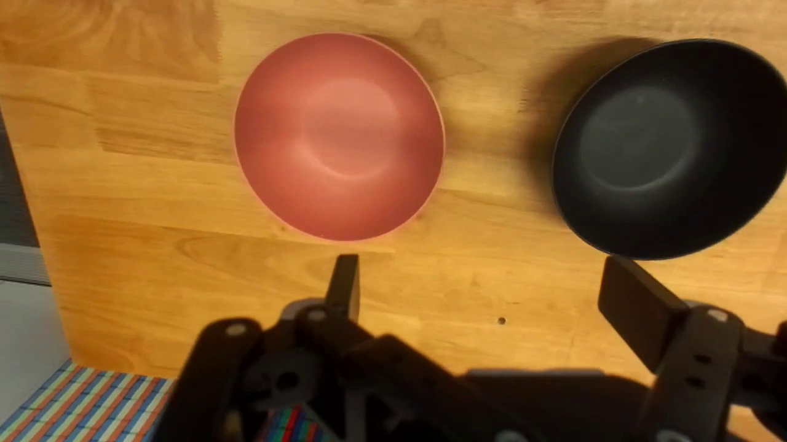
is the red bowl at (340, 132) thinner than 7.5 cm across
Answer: no
